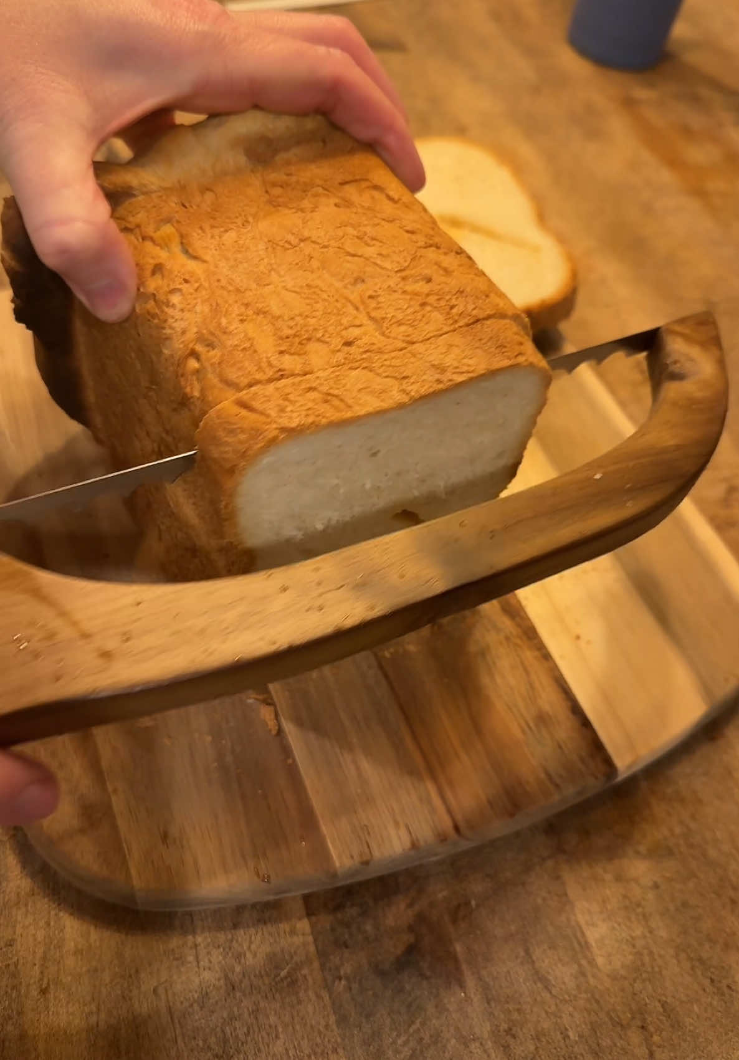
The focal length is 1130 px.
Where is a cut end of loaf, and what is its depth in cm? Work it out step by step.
Pixel: (388, 470)
Opposite edges: (240, 529), (543, 402)
Apparent size = √((543 − 240)² + (529 − 402)²) = 329 px
Physical size ≈ 11.5 cm
Depth = focal length × physical size / apparent size = 1130 × 11.5 / 329 = 39.5 cm
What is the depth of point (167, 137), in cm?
42.5
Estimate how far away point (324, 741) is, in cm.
43.9
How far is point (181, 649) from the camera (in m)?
0.330
